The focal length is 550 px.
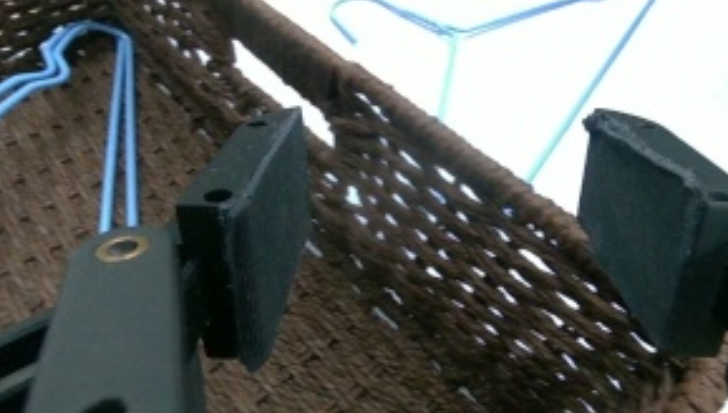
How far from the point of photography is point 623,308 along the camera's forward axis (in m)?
0.146

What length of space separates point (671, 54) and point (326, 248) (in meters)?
0.316

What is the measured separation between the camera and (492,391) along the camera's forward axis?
22.3 cm

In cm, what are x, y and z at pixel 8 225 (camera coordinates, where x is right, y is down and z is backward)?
(-17.2, 0.9, -28.0)

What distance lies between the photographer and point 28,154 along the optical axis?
30.7cm

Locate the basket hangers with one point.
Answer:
[89, 86]

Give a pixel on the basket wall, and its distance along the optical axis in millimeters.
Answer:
(442, 149), 174 millimeters

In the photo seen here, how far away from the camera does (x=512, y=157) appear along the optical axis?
325 millimetres

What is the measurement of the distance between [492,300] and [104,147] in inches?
9.29

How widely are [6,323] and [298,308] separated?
124 mm

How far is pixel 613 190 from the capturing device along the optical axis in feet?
0.325

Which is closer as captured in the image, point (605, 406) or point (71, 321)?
point (71, 321)

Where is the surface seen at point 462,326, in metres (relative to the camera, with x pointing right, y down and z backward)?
(0.038, 0.046, -0.208)

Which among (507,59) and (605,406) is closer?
(605,406)

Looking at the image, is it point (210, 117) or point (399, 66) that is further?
point (399, 66)

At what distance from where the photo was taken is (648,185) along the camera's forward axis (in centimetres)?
8.8

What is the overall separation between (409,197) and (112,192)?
169mm

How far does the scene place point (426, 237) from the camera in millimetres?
202

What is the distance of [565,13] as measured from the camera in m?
0.426
